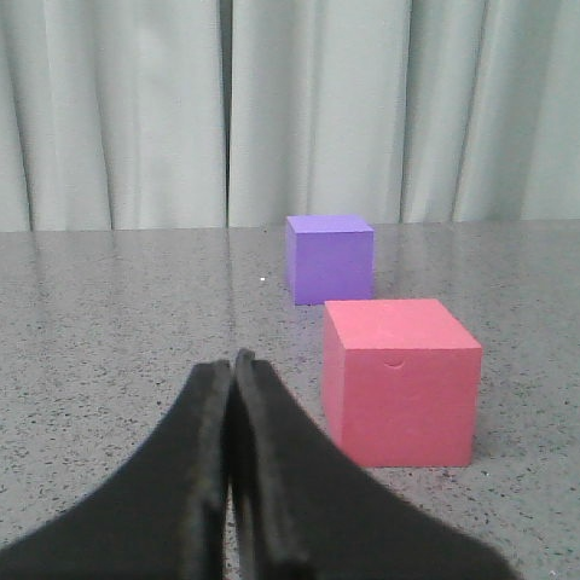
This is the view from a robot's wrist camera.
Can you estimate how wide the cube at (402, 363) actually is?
7.5 centimeters.
